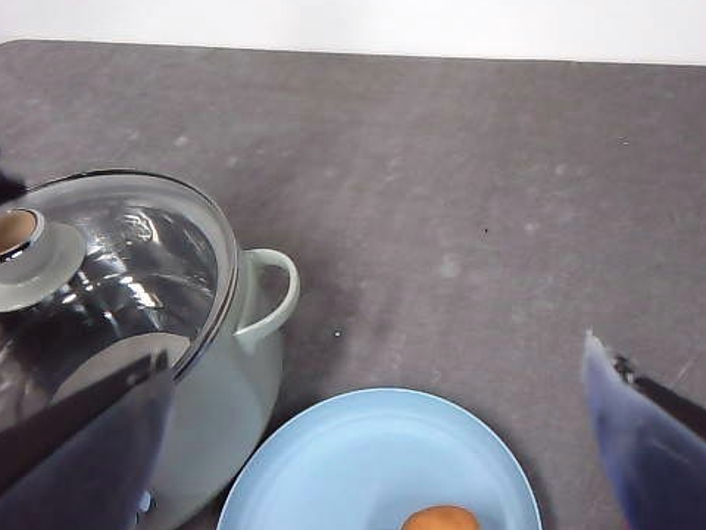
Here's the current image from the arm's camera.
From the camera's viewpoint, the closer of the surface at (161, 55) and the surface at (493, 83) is the surface at (493, 83).
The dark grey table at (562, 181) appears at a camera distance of 24.3 in.
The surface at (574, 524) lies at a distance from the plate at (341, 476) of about 6.0 in.
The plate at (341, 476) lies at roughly 18.0 in from the camera.
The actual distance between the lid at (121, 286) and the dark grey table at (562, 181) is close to 15.8 in.
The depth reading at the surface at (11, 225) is 15.5 in.
